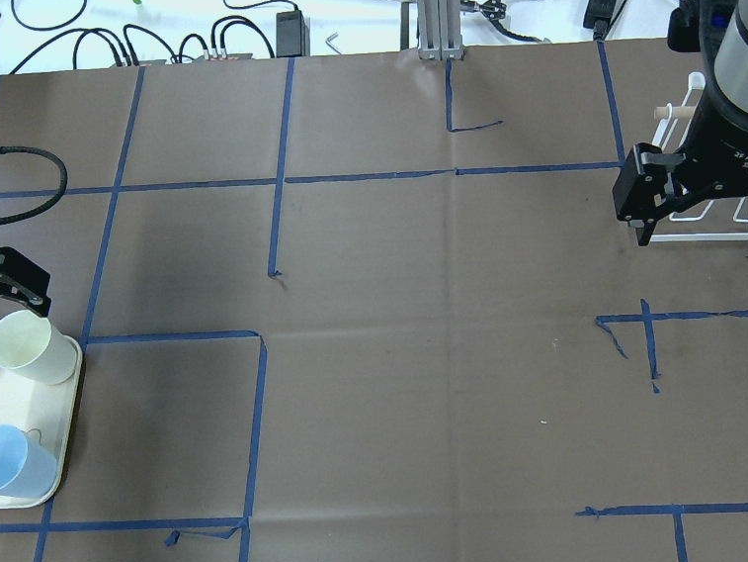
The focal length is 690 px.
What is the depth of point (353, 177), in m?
0.99
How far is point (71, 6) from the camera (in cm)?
129.3
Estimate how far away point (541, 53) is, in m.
1.06
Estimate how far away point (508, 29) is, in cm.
119.6
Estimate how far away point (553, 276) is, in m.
0.91
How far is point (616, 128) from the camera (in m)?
1.00
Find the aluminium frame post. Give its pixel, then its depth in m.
(440, 38), 1.032 m
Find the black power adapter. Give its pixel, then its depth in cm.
(291, 28), 121.7 cm
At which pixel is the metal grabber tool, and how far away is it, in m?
(494, 8), 1.211 m
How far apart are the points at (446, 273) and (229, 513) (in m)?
0.40
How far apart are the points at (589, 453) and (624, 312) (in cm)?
19.2
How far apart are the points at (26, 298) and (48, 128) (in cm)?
53.3
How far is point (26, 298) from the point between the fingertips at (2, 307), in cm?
7.3
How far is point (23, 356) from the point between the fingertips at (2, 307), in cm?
17.2
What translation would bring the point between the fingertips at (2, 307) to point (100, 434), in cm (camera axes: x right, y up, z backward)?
3.1, -15.2, -14.2
